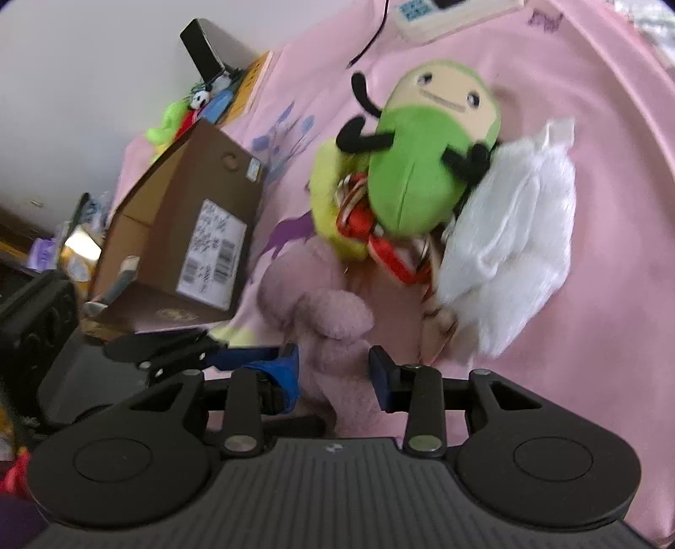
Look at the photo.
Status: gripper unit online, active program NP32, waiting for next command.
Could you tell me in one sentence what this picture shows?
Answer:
A black robotic gripper is poised over a pink sheet where several soft toys, a white wrapped bundle and a brown box are lying.
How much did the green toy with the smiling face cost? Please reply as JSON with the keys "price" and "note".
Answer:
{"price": null, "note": "The photo doesn't show what the toy cost."}
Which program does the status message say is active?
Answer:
The active program is NP32.
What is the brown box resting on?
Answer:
The pink sheet
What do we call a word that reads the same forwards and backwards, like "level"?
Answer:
A word like that is called a palindrome.
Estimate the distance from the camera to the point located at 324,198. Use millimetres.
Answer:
213 mm.
